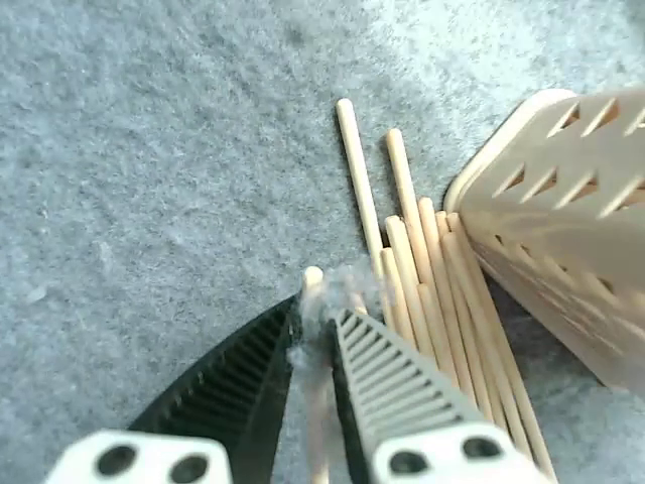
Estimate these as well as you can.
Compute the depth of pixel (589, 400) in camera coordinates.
22.0 centimetres

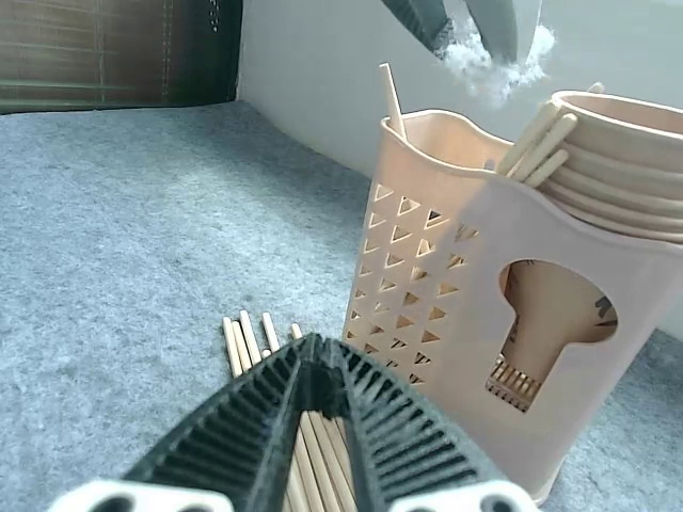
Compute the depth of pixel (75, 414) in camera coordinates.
24.7 centimetres

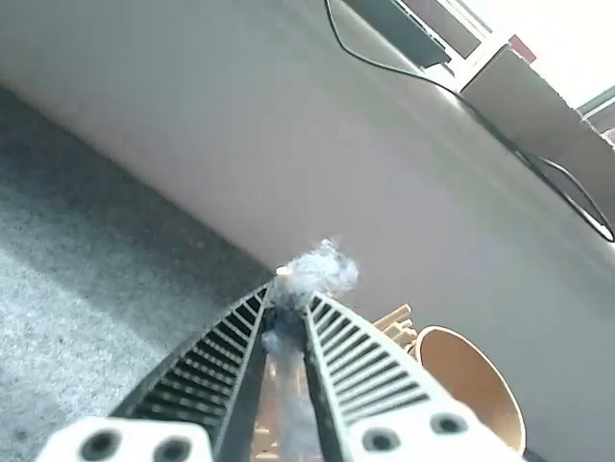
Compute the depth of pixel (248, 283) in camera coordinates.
48.5 centimetres

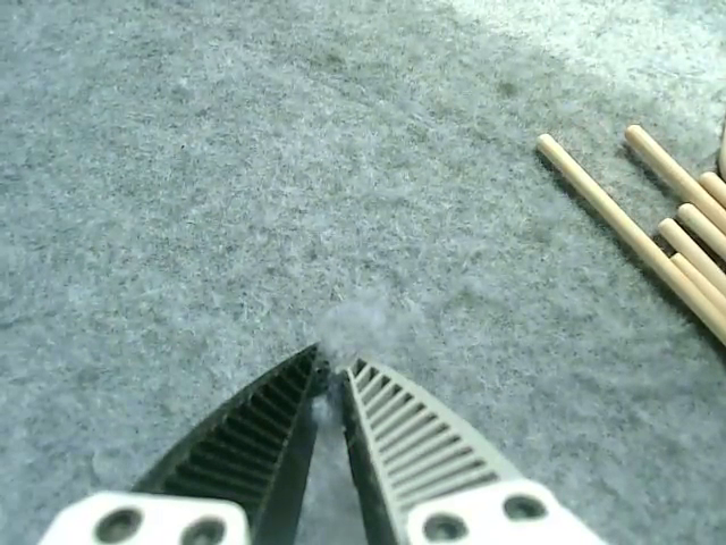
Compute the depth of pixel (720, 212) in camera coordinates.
17.2 centimetres

